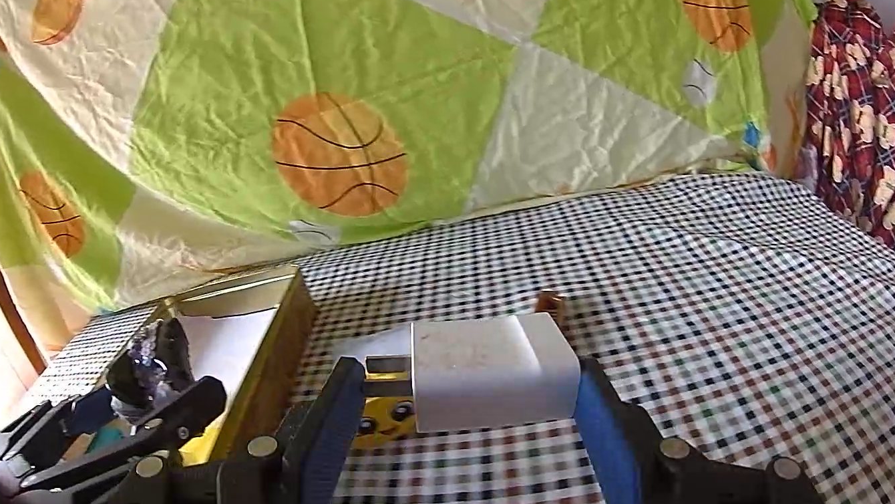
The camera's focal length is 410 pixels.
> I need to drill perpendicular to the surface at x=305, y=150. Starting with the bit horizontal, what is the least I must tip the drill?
roughly 2 deg
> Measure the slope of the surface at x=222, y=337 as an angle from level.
roughly 3 deg
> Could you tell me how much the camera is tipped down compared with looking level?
roughly 25 deg
